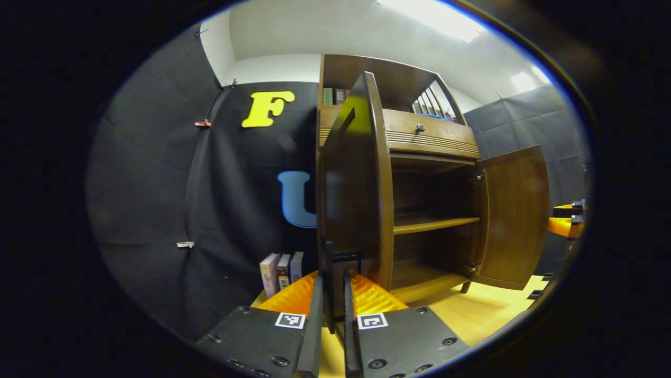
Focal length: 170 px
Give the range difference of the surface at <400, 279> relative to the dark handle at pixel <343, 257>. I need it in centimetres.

by 43.5 centimetres

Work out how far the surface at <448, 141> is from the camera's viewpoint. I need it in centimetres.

That's 42.1 centimetres.

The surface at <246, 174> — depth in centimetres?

75.7 centimetres from the camera.

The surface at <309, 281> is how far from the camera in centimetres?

About 11.1 centimetres from the camera.

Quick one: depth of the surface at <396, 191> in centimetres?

Somewhere near 74.4 centimetres.

